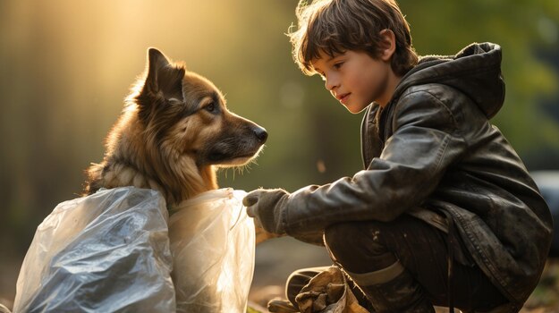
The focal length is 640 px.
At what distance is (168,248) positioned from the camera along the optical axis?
2.61 m

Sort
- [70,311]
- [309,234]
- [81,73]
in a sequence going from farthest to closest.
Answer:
[81,73] → [309,234] → [70,311]

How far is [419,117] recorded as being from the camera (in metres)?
2.43

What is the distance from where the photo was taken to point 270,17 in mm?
9710

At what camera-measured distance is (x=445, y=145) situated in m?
2.39

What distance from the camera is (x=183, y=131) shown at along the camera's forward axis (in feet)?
10.1

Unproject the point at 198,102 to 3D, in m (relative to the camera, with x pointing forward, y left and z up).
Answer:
(3.19, 0.41, 0.27)

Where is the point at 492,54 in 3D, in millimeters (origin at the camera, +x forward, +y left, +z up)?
(2577, -861, 414)

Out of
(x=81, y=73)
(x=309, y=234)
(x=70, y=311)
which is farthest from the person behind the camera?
(x=81, y=73)

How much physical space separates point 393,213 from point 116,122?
157cm

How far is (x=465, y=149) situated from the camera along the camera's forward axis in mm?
2464

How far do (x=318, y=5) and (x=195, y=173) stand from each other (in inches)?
38.7

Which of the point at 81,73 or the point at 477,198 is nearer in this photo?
the point at 477,198

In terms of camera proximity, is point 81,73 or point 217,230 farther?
point 81,73

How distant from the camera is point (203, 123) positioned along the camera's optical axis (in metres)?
3.19

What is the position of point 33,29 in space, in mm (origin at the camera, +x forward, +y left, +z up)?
(8165, 3148, 1632)

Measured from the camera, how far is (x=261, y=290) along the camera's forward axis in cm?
584

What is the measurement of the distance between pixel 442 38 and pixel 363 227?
7.03 m

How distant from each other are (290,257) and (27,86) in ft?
13.4

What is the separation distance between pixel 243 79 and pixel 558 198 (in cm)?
520

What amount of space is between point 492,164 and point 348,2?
95cm

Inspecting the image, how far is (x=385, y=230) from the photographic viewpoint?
2.45 m
